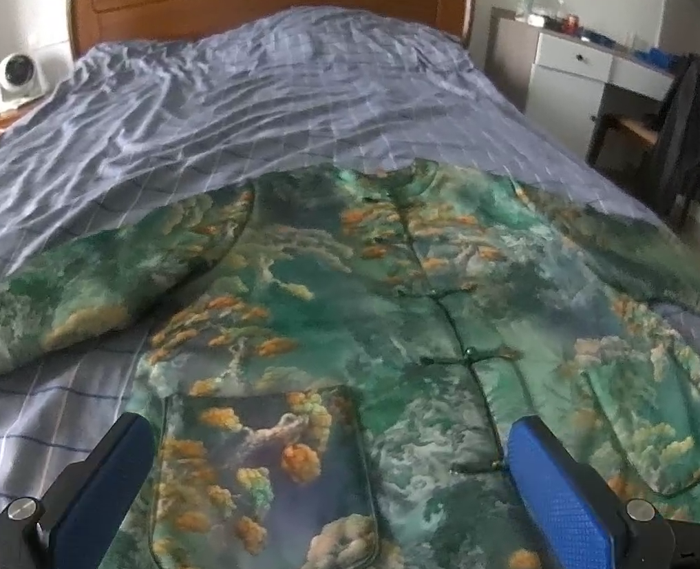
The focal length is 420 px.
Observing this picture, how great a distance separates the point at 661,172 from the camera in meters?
1.50

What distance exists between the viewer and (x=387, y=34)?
1.40 metres

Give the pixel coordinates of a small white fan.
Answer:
(16, 79)

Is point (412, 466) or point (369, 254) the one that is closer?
point (412, 466)

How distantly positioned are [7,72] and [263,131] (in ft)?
5.72

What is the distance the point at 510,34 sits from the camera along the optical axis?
1653 mm

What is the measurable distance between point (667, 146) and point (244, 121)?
177.2 centimetres

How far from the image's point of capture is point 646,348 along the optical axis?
35.7cm

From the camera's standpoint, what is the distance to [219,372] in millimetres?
313

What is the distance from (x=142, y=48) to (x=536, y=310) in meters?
1.66

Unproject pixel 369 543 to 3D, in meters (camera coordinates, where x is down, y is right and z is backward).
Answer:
(0.151, 0.013, -0.217)

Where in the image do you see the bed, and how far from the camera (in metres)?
(263,69), 1.284 metres

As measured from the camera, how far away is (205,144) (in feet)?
2.37

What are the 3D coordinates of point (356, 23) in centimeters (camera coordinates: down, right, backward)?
(-98.4, 3.5, -139.6)

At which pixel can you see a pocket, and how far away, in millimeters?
[263, 489], 243 millimeters

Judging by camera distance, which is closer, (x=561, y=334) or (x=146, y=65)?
(x=561, y=334)

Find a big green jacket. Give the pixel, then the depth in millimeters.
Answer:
[401,337], 350 millimeters

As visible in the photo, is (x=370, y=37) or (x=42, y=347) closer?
(x=42, y=347)

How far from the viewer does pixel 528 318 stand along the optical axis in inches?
15.19

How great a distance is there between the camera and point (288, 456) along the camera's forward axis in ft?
0.86

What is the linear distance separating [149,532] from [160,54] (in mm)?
1648
